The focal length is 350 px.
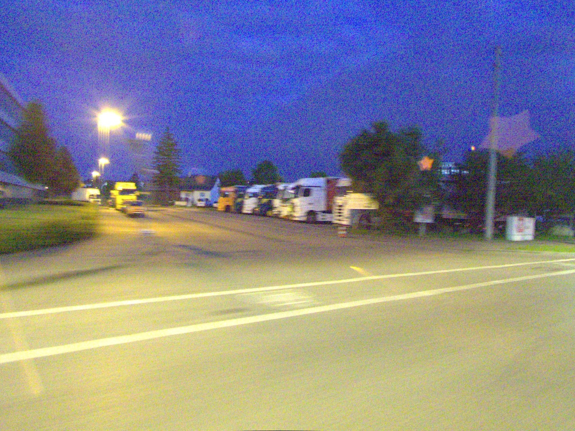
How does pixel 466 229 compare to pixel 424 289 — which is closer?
pixel 424 289

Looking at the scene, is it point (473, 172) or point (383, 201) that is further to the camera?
point (473, 172)

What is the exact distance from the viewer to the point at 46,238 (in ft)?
32.9

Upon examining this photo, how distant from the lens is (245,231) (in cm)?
2074

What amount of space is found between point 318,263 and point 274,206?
31601 mm

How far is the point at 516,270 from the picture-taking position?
33.1 feet

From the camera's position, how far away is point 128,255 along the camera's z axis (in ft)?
33.4

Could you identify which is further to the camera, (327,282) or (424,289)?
(327,282)

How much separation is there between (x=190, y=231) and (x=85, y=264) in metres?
10.4

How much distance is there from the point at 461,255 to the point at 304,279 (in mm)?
8442

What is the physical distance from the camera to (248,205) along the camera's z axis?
45274mm

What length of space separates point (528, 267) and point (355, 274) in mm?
5834

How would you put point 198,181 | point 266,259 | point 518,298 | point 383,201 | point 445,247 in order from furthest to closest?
point 198,181 > point 383,201 > point 445,247 > point 266,259 > point 518,298

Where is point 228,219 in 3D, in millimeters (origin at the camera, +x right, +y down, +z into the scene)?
(-5494, 361, 32938)

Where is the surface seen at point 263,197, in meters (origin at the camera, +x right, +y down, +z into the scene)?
(-2.85, -2.08, 41.86)

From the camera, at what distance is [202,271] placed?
858 centimetres

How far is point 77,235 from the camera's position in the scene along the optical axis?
38.8ft

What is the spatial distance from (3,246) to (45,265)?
1.81 meters

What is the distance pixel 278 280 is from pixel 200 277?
1.74 metres

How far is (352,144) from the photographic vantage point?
21280 millimetres

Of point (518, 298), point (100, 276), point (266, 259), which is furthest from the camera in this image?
point (266, 259)

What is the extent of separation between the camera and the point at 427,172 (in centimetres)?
2122

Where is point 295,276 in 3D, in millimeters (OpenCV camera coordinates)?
(182, 1393, 8353)
